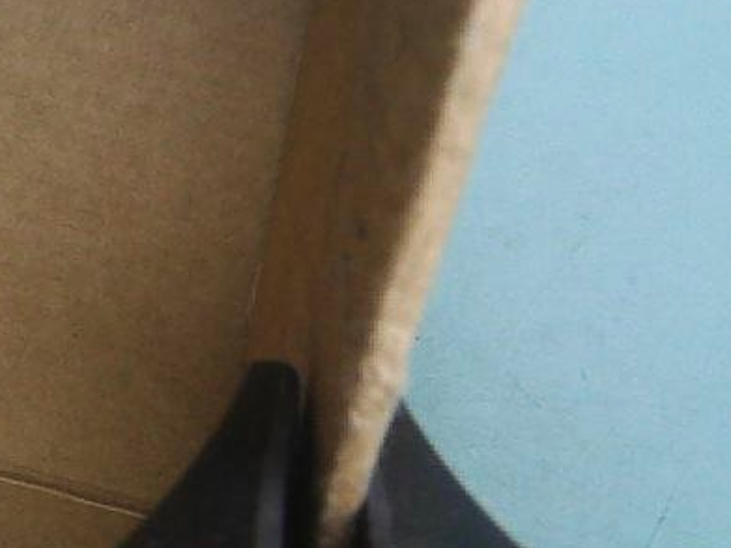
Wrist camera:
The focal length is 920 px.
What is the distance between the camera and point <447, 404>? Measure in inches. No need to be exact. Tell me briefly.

The depth of point <447, 404> is 13 in.

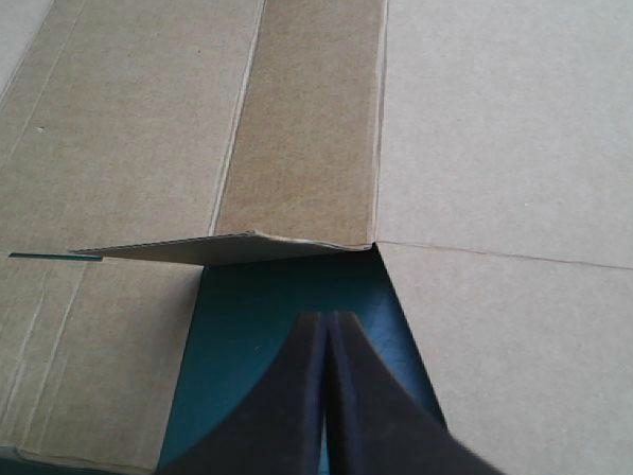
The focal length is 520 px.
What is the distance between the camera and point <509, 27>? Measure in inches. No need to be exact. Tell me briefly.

The depth of point <509, 27> is 13 in.

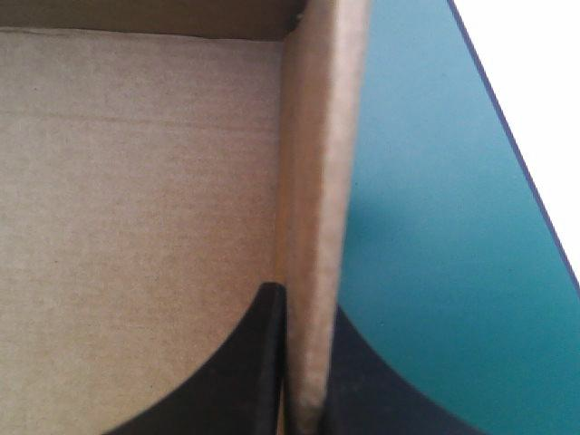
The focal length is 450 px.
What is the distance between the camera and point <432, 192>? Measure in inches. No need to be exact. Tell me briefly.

The depth of point <432, 192> is 7 in.

